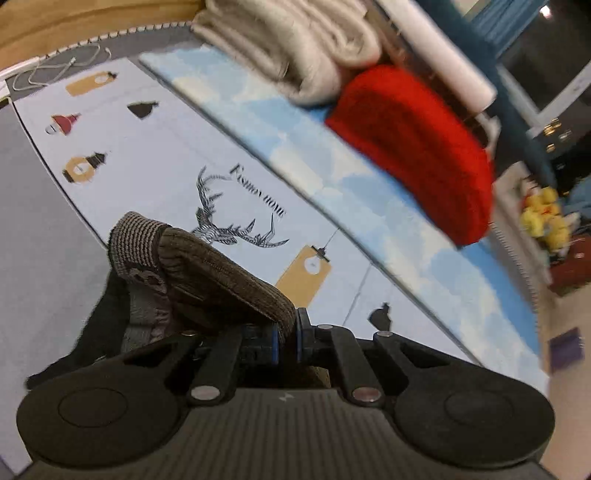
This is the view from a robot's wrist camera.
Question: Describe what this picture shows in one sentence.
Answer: A black gripper holds a brown and grey knitted item, likely a sock, above a white printed surface with a deer head and tag designs, with folded and rolled fabrics lying nearby.

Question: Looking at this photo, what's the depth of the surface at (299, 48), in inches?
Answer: 23.6 in

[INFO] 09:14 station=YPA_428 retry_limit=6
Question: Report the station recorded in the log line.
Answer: The station is YPA_428.

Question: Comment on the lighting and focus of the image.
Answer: Evenly lit, slightly soft focus.

